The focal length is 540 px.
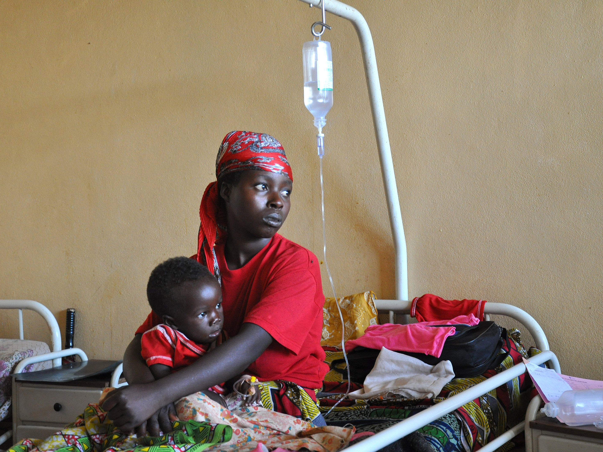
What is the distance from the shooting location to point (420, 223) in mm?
2262

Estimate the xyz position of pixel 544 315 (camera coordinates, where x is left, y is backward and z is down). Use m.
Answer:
(-0.90, -2.03, 0.33)

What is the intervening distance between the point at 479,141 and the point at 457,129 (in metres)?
0.10

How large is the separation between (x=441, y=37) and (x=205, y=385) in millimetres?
1754

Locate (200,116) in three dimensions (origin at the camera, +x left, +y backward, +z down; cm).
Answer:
(51, -272, -56)

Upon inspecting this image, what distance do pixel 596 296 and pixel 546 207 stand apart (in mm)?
356

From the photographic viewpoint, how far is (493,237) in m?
2.11

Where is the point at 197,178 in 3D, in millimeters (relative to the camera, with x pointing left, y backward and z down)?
(528, -2731, -239)

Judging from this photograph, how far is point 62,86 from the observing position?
3110 millimetres

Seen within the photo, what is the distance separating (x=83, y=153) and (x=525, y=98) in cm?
229

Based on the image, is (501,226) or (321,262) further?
(321,262)

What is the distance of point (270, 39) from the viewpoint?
8.43 feet

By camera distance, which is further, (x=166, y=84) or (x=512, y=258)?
(x=166, y=84)

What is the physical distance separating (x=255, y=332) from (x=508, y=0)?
1688mm

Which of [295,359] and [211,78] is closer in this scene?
[295,359]

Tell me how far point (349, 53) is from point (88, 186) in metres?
1.63

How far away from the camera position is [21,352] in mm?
2528

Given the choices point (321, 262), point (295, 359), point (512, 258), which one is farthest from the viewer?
point (321, 262)

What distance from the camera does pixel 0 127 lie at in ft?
10.7

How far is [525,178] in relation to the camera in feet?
6.75

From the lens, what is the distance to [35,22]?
10.6 ft

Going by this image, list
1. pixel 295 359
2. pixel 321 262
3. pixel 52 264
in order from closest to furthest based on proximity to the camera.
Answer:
pixel 295 359
pixel 321 262
pixel 52 264

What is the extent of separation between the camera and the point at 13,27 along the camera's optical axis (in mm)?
3281
